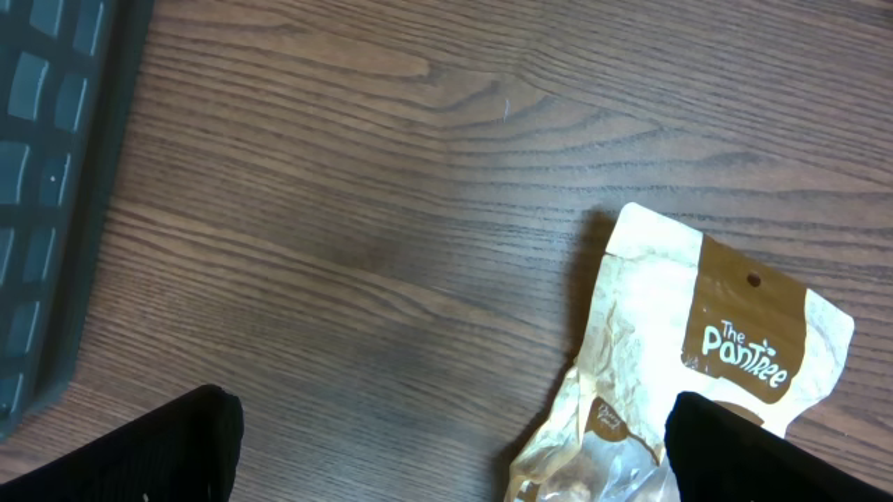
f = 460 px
How far away along the pointing direction is the packet at (708, 326) from the gripper fingertips? A rough figure will do. Use a full sentence.
The approach-axis offset between the TCP and the packet at (708, 326) is 10cm.
What's the along-axis gap between the gripper tips and the dark grid at (29, 216)? A rough figure will do. Use a full sentence.
Ignoring sideways offset, the dark grid at (29, 216) is ahead of the fingertips along the tool axis by 11cm.
sideways offset the dark grid at (29, 216) vs gripper
A rough figure will do. Use a full sentence.
Measured left/right from the fingertips, the dark grid at (29, 216) sits 18cm to the left.
